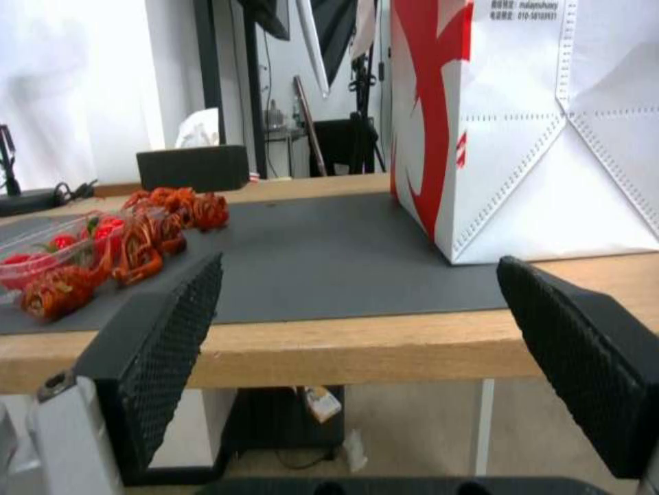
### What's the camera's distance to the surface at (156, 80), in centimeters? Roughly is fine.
83 cm.

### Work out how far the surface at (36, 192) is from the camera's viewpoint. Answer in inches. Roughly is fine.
29 in.

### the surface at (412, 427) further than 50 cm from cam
Yes.

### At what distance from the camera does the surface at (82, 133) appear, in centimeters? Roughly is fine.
86 cm.

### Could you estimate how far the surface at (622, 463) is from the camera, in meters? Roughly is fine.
0.07 m.

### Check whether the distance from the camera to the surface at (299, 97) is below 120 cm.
No.

